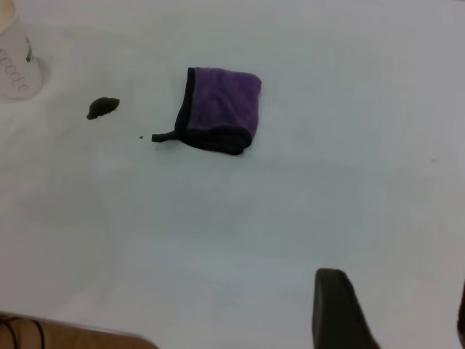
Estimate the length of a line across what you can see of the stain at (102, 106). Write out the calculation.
Physical size ≈ 4.4 cm
Edges: (89, 112), (119, 99)
Size in pixels = √((119 − 89)² + (112 − 99)²) = 33 px
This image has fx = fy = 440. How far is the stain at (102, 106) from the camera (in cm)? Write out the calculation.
Depth = focal length × physical size ÷ size in pixels = 440 × 4.4 ÷ 33 = 58.7 cm
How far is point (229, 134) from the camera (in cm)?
55.9
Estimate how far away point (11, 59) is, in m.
0.562
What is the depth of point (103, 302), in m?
0.475
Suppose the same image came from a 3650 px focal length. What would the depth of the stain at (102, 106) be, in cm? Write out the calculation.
Depth = focal length × physical size ÷ size in pixels = 3650 × 4.4 ÷ 33 = 486.7 cm
